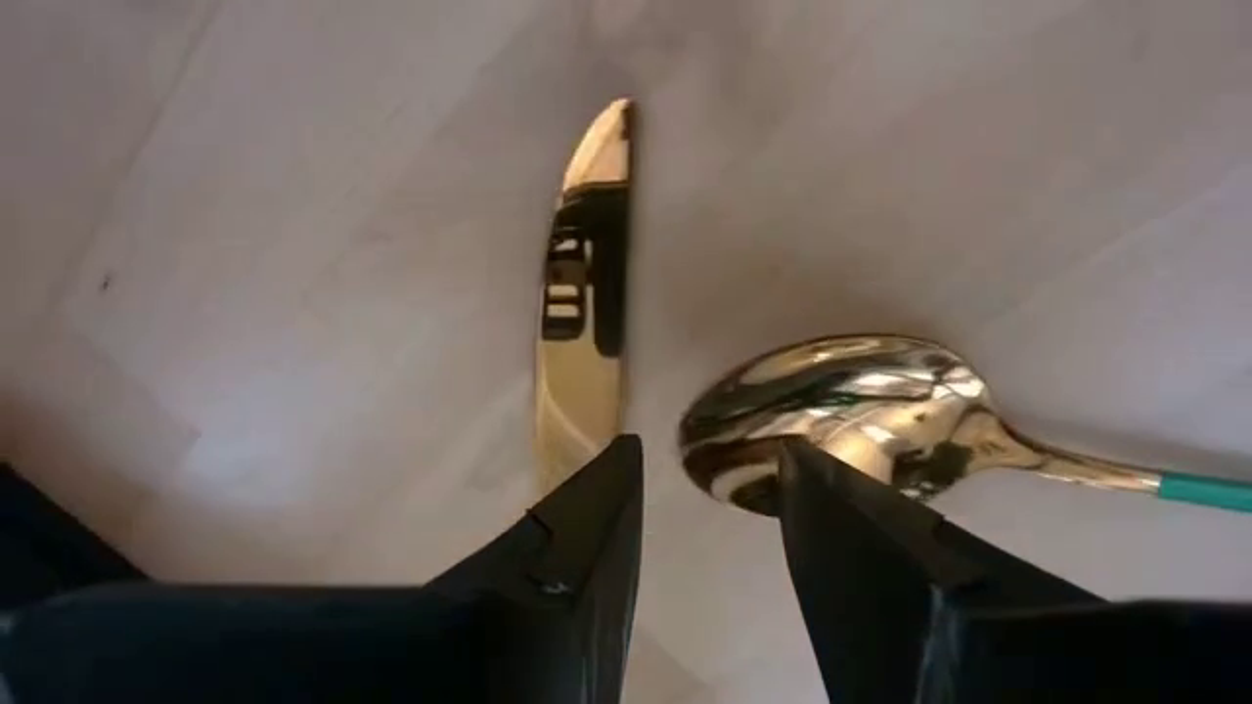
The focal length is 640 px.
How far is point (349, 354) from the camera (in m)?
0.161
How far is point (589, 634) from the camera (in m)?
0.064
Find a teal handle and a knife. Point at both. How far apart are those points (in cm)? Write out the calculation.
Teal handle: pixel (1184, 487), depth ~ 14.8 cm
Knife: pixel (589, 237), depth ~ 14.3 cm
Offset in the image plane ~ 15.2 cm
Depth offset = 14.8 - 14.3 = 0.5 cm
Distance = sqrt(offset in the image plane**2 + depth offset**2) = sqrt(15.2**2 + 0.5**2) = 15.2 cm
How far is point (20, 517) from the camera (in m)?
0.182
